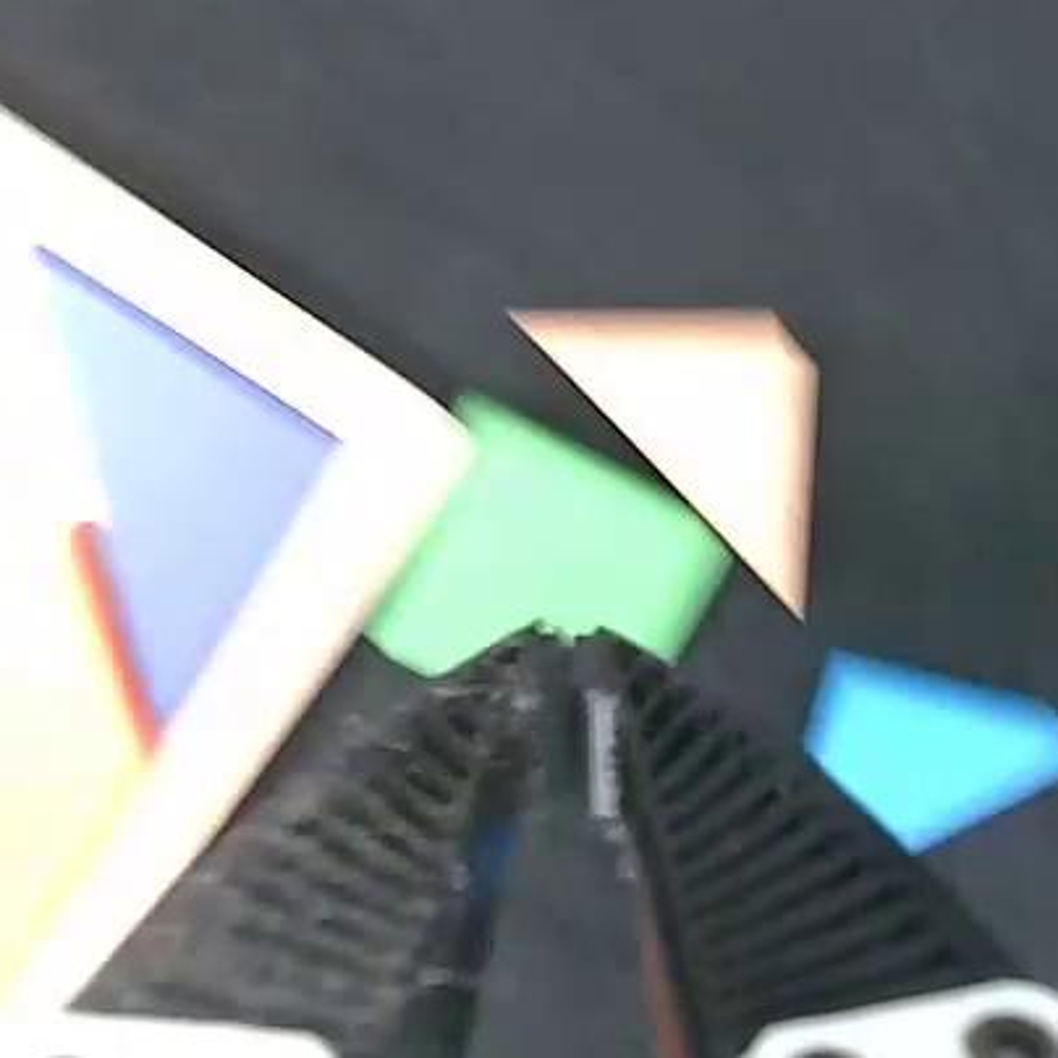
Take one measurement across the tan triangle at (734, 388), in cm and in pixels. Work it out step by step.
Physical size ≈ 2.6 cm
Endpoints: (655, 465), (791, 335)
Size in pixels = √((791 − 655)² + (465 − 335)²) = 188 px
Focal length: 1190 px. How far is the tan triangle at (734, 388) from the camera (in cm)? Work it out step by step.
Depth = focal length × physical size ÷ size in pixels = 1190 × 2.6 ÷ 188 = 16.5 cm
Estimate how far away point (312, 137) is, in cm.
15.1
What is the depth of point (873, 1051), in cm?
7.7
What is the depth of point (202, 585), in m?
0.16
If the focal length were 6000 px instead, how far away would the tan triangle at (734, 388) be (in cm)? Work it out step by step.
Depth = focal length × physical size ÷ size in pixels = 6000 × 2.6 ÷ 188 = 83.0 cm
